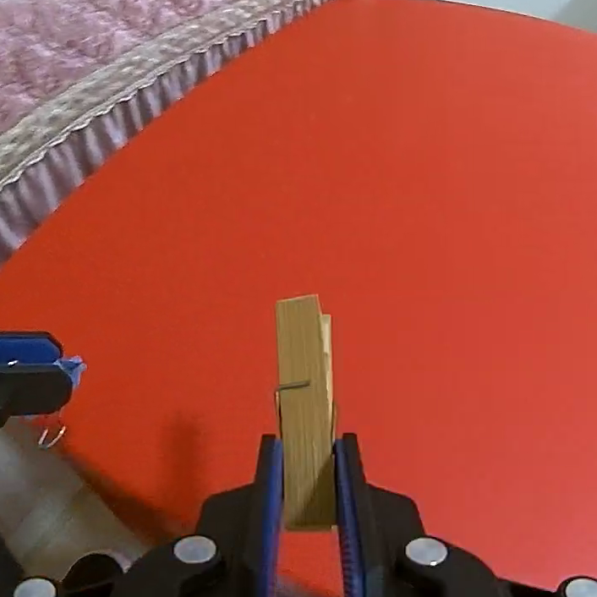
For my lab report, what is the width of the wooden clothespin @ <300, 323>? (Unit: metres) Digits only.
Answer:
0.013
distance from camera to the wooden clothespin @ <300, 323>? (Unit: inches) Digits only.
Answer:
5.2
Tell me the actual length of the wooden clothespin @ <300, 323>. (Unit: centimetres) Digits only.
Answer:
5.8
